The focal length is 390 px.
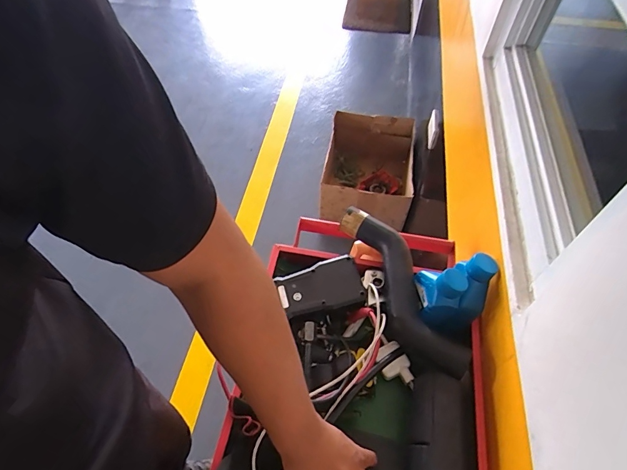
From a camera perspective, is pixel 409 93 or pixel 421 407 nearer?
pixel 421 407

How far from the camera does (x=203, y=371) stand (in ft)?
4.230

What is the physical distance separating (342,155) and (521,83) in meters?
1.192

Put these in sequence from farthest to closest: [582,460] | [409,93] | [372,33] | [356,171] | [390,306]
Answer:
[372,33]
[409,93]
[356,171]
[390,306]
[582,460]

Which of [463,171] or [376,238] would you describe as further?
[463,171]

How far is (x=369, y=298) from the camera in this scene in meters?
0.614

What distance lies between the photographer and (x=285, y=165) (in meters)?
2.068

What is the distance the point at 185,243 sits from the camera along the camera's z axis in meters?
0.268

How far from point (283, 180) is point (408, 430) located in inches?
64.42

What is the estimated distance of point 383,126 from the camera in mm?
1694

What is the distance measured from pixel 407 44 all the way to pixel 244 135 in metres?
1.184

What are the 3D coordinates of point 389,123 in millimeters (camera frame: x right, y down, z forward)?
(320, -471, 1683)

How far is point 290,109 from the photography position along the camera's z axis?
82.43 inches

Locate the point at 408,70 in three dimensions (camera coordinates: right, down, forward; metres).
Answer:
(0.532, -0.924, 2.233)

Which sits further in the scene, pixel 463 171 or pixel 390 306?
pixel 463 171

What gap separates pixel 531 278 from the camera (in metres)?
0.523

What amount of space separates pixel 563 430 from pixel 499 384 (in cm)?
10.4

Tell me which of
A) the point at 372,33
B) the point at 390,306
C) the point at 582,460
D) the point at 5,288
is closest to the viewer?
the point at 5,288

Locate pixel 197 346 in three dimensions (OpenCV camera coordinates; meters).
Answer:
(-0.354, 0.341, 1.194)

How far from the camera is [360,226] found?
2.175 ft

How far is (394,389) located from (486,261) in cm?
23.5

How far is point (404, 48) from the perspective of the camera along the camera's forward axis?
7.668 feet

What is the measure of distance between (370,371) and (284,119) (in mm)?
1692
